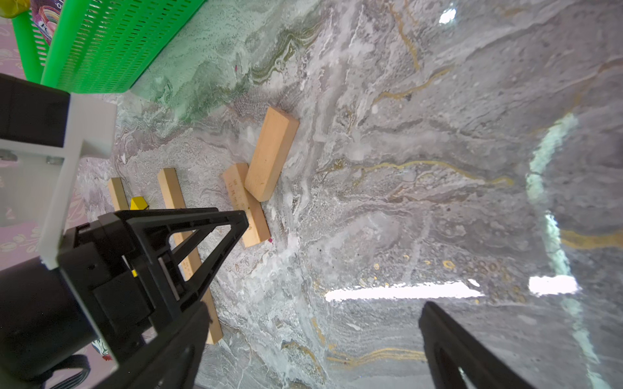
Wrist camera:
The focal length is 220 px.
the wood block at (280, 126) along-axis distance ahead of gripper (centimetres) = 11.4
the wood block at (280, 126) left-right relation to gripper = left
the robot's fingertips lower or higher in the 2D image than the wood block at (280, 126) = lower
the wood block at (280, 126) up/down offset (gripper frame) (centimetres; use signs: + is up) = 5.3
